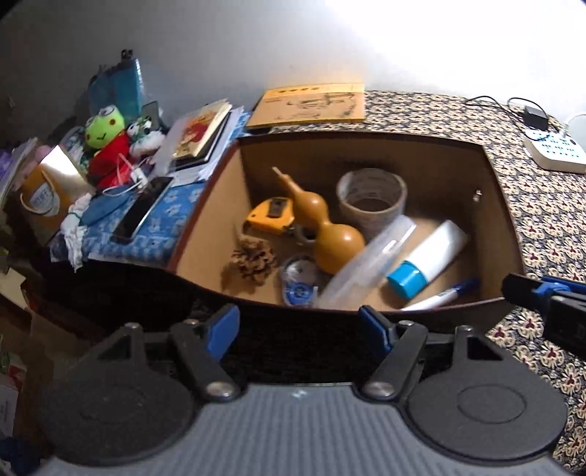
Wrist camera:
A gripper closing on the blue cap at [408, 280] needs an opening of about 0.036 m.
